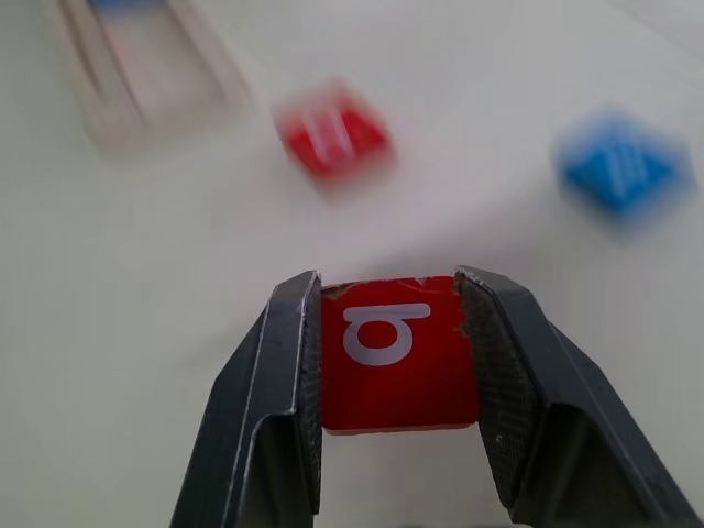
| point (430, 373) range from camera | 86 millimeters. |
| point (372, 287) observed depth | 100 millimeters. |
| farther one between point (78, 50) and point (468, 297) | Point (78, 50). |
